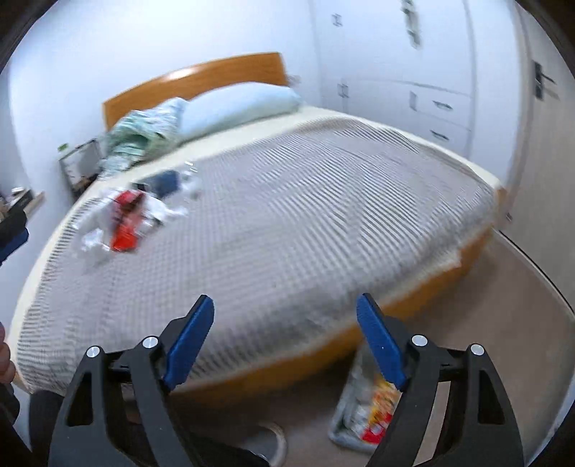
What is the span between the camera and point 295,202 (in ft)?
1.459

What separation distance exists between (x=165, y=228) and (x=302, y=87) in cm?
216.3

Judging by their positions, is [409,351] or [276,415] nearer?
[409,351]

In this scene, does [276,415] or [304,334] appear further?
[276,415]

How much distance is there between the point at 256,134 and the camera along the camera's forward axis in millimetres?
998

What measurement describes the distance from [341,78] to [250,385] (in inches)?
88.46

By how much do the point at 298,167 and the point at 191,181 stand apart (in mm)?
329

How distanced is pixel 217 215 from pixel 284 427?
625mm

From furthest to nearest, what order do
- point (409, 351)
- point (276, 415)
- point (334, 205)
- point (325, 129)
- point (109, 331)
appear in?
point (325, 129)
point (276, 415)
point (334, 205)
point (109, 331)
point (409, 351)

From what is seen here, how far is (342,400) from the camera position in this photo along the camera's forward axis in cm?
37.9

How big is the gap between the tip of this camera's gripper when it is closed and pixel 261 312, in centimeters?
16.4

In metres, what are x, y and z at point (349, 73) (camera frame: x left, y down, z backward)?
(-0.555, -1.444, -1.492)

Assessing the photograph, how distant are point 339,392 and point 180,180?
841mm

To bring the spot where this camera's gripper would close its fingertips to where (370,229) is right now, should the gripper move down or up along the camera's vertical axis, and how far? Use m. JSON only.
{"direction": "up", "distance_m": 0.051}

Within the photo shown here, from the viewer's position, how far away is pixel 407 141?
68.9 cm

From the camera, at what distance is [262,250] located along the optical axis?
341 millimetres

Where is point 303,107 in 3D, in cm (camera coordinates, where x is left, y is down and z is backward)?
(-14.7, -109.1, -161.8)

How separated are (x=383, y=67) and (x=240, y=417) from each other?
2092 mm

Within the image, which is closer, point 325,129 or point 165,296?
point 165,296

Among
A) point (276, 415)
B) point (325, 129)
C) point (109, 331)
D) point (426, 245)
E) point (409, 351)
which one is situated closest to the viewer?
point (409, 351)

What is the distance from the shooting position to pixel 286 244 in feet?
1.139

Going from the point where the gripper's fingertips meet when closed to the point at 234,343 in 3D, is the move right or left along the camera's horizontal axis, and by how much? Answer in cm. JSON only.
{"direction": "left", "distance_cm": 6.9}

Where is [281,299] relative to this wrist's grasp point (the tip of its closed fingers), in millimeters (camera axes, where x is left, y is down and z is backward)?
(8, 45, -157)

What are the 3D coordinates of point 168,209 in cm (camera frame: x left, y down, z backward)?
(29.3, -7.2, -49.2)

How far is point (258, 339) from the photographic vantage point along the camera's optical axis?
273 mm

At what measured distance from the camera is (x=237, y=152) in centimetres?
79.6

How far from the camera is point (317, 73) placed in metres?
1.844
